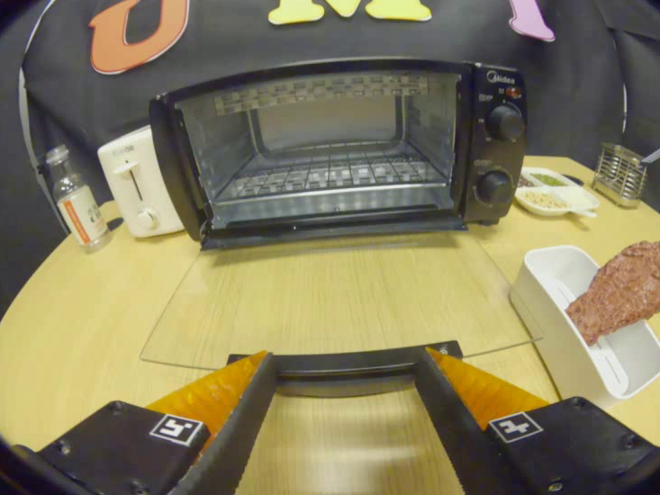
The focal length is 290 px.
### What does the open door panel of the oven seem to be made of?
Clear glass with a dark handle

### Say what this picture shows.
A gripper with black and orange fingers is at the open door of a black toaster oven on a table with other kitchen items around it.

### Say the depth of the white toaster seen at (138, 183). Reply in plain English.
Roughly 0.296 m.

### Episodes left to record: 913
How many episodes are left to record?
913 episodes

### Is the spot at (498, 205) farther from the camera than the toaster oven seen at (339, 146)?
no

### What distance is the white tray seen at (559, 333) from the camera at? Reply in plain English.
Estimated at 0.128 m.

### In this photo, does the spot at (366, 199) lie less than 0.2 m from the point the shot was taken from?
no

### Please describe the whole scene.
A black toaster oven stands open on a light wood-look table, with its glass door folded down toward a two-fingered gripper. To the left are a white toaster and a clear bottle, and to the right are a white container holding something reddish-brown, a divided white dish and a metal rack. Behind it all is a dark backdrop with colorful letters on it.

